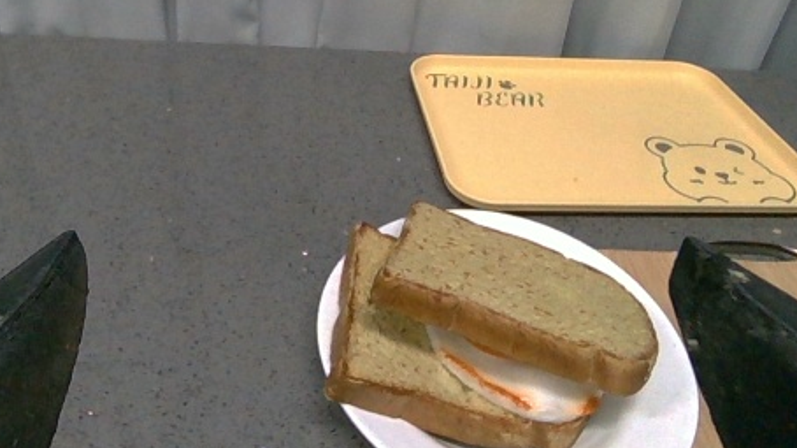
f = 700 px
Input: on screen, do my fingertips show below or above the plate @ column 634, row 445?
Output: Above.
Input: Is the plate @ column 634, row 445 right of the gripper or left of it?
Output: Right.
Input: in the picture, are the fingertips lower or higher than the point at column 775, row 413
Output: Higher.
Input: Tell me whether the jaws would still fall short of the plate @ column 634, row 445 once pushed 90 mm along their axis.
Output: Yes.
